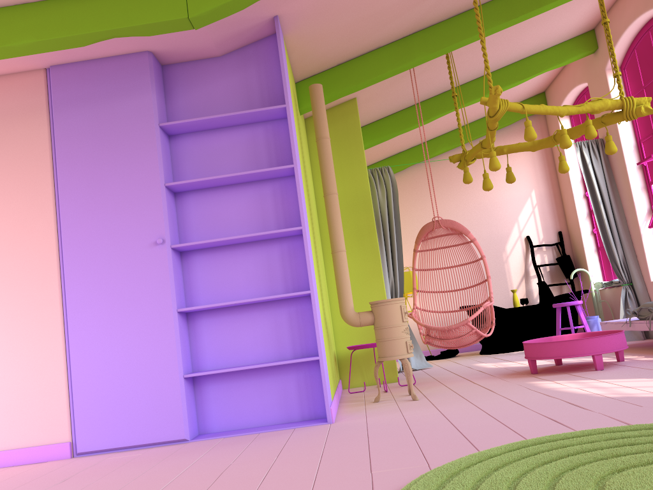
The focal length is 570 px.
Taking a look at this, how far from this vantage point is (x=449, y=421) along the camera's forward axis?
3438 millimetres

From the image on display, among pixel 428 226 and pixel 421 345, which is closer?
pixel 428 226

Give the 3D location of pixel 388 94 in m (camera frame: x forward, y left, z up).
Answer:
(6.84, -0.74, 1.90)

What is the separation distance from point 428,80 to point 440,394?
4.00 metres

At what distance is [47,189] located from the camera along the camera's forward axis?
14.0 ft

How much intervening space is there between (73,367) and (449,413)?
265 cm

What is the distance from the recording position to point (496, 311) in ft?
26.3

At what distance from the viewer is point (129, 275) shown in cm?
411

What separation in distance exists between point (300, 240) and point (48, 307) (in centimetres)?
191

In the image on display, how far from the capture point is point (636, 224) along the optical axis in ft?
23.6

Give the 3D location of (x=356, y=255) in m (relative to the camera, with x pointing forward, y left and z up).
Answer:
(6.27, -0.33, -0.04)

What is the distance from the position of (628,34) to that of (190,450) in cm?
686

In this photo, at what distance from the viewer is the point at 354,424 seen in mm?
3762

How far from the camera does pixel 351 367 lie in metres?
6.11

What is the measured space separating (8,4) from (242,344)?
2.74 m

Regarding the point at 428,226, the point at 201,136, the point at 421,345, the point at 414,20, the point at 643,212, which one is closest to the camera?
the point at 201,136

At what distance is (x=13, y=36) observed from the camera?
140 inches

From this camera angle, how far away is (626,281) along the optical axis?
7.38 m

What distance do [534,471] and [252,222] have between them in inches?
114

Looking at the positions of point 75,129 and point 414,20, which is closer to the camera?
point 75,129

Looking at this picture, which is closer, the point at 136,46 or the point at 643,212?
the point at 136,46

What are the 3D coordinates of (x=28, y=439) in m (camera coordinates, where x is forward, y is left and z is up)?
(4.01, 2.12, -1.33)

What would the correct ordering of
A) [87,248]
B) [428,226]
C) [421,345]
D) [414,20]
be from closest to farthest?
[87,248] < [414,20] < [428,226] < [421,345]
